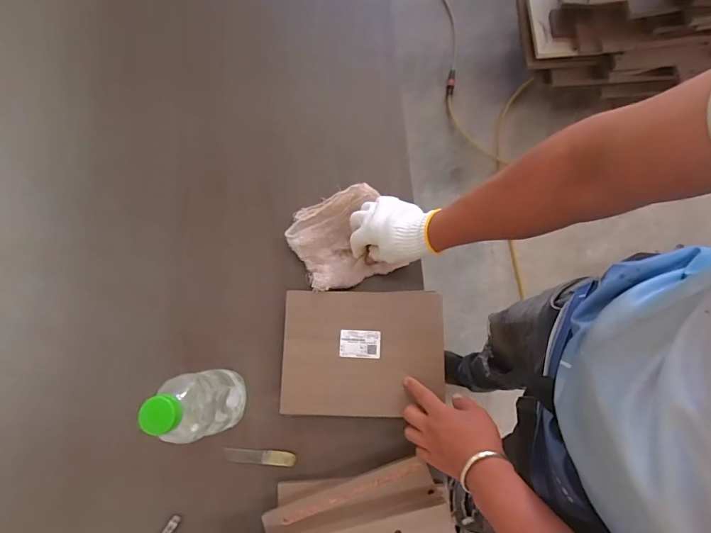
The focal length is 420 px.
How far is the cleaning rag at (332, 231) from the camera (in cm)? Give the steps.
Edges: (284, 233), (379, 193)
True span across the view ≈ 16.5 cm
Span in the image = √((379 - 284)² + (233 - 193)²) = 103 px
Depth = focal length · true span / span in the image = 420 · 16.5 / 103 = 67.3 cm
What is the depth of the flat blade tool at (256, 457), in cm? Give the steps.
Edges: (224, 453), (296, 460)
True span across the view ≈ 10.7 cm
Span in the image = √((296 - 224)² + (460 - 453)²) = 72 px
Depth = focal length · true span / span in the image = 420 · 10.7 / 72 = 62.4 cm
